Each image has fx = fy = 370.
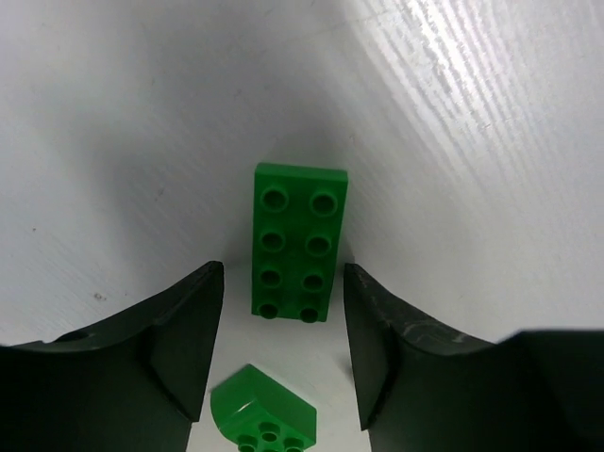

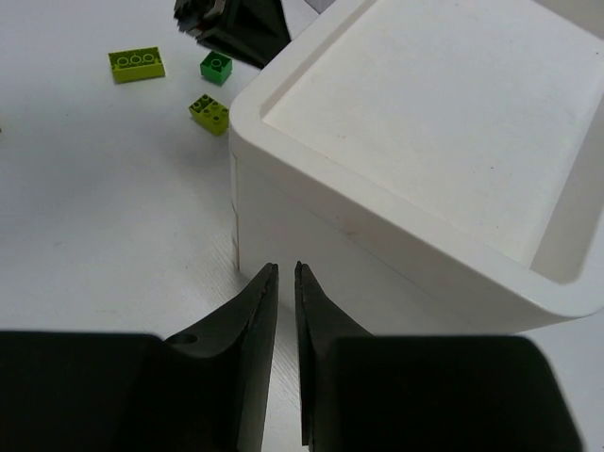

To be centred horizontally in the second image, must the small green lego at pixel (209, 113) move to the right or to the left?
Right
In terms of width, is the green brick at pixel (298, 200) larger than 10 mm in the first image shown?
Yes
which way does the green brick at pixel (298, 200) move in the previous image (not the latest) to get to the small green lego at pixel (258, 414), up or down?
Down
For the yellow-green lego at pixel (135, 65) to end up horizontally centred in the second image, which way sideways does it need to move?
Right
